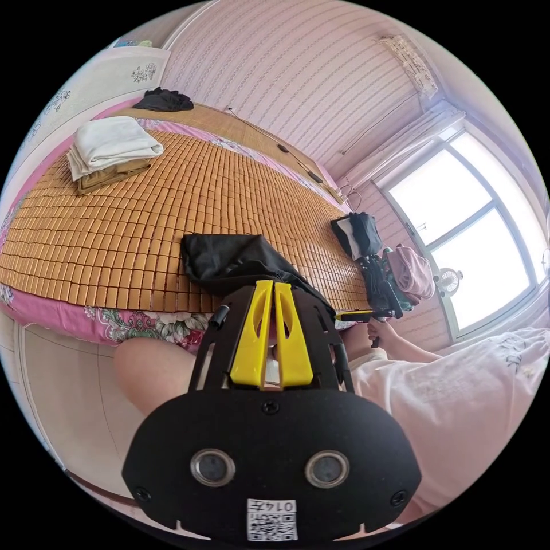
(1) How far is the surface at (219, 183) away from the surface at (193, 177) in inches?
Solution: 3.8 inches
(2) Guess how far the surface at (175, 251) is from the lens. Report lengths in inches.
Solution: About 12.3 inches from the camera.
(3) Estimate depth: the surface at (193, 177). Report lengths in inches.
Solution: Approximately 17.1 inches.
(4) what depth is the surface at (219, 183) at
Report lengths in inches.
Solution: Maybe 19.6 inches.
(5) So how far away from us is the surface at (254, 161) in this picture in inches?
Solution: Roughly 29.4 inches.
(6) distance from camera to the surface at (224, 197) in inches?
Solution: I'd say 18.9 inches.
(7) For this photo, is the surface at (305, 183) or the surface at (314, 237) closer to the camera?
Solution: The surface at (314, 237) is in front.
